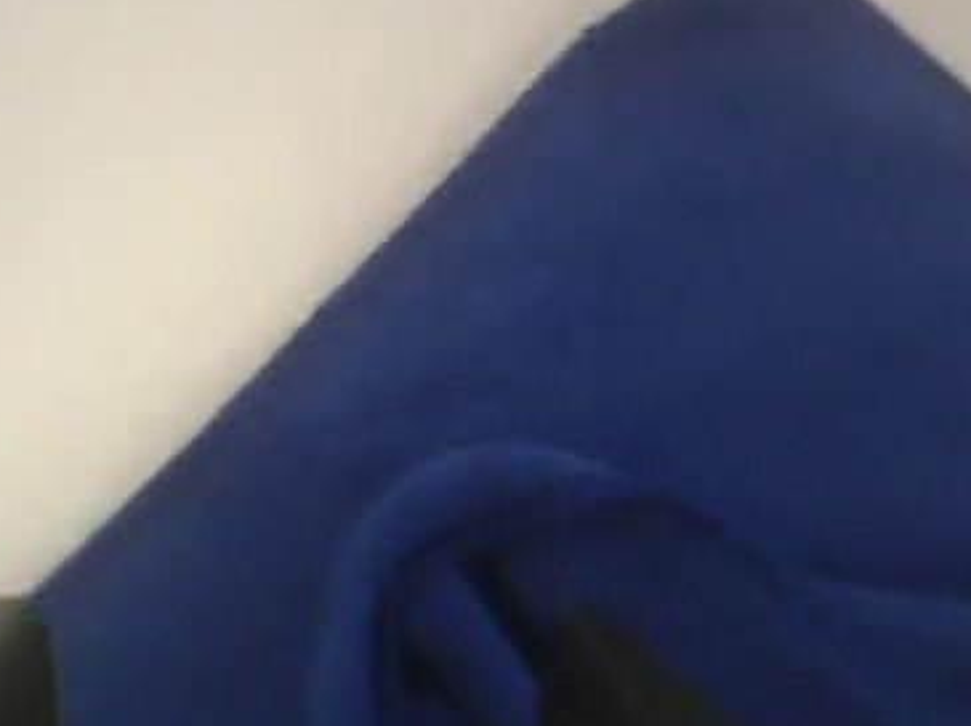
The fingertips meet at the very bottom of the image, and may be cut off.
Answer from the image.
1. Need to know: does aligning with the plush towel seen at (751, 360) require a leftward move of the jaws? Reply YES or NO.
NO
